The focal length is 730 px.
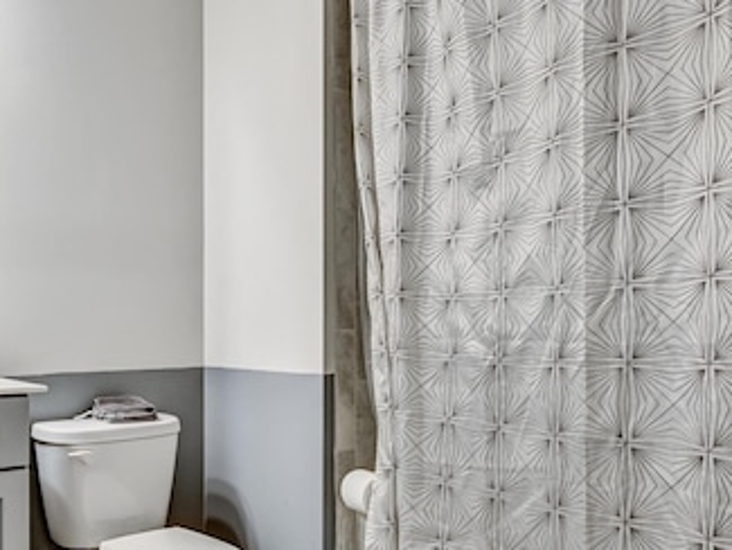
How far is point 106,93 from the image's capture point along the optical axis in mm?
2240

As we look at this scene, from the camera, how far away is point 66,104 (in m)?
2.14

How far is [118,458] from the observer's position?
6.34 feet

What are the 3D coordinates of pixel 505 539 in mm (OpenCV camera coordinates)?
(293, 577, 1627)

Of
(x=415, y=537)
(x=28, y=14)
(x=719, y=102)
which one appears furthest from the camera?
(x=28, y=14)

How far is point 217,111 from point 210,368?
0.86 metres

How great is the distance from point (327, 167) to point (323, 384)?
60 centimetres

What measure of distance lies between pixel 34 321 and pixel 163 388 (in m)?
0.48

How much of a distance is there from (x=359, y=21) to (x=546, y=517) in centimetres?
129

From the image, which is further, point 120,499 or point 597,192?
point 120,499

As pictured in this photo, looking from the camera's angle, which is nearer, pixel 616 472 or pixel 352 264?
pixel 616 472

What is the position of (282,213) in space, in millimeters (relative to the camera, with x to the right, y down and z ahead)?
(-257, -182, 2179)

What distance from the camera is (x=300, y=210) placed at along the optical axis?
2.12 m

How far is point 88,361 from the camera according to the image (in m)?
2.14

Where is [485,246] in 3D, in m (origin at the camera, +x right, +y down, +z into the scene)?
(0.25, -0.06, 1.71)

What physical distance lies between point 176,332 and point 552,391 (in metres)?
1.28

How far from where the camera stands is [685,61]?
55.6 inches

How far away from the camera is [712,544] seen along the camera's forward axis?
1334mm

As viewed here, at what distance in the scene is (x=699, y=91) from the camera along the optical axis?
1.39 m

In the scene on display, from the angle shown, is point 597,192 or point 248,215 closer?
point 597,192

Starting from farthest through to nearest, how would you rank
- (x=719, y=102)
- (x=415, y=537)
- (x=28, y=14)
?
(x=28, y=14) > (x=415, y=537) > (x=719, y=102)

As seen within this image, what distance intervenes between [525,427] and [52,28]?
1.74 meters

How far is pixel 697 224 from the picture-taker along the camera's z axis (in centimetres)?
138
